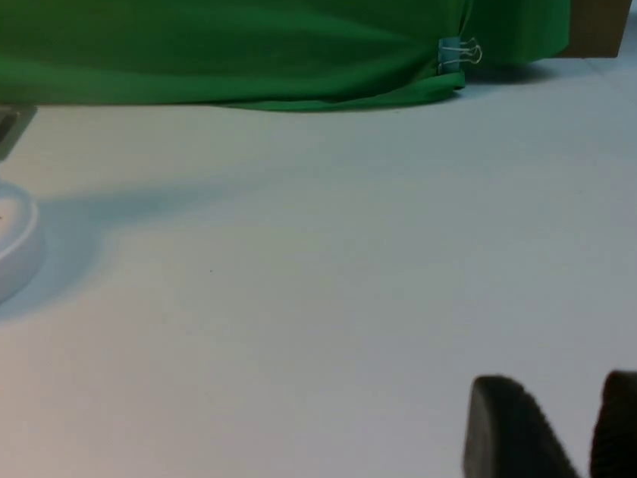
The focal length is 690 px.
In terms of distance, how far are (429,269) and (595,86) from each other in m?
0.374

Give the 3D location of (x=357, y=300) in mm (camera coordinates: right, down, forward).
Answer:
(22, 35, 392)

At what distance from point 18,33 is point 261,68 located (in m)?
0.212

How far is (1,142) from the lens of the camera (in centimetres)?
54.9

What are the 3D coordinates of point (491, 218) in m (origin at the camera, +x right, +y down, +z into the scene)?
(0.117, -0.014, 0.472)

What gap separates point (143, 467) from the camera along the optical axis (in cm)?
29.0

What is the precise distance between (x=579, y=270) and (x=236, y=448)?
0.241 metres

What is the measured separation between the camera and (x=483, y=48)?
0.640 m

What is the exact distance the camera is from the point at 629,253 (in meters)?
0.439

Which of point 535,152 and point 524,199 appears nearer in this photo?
point 524,199

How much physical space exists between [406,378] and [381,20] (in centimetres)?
37.1

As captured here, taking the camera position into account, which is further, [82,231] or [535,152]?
[535,152]

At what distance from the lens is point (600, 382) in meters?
0.343

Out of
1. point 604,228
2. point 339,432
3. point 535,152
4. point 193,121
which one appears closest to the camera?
point 339,432

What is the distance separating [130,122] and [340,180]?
204 millimetres

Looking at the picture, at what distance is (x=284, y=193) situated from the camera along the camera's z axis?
494 millimetres

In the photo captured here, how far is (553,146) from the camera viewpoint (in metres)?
0.567

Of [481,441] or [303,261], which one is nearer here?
[481,441]

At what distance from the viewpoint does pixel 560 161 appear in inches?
21.52

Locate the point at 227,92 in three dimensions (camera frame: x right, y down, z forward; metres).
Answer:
(-0.082, -0.133, 0.622)

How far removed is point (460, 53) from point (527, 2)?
0.075 metres

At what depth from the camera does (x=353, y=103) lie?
0.624 meters

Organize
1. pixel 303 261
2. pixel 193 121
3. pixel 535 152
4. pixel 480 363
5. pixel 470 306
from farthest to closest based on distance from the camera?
1. pixel 193 121
2. pixel 535 152
3. pixel 303 261
4. pixel 470 306
5. pixel 480 363
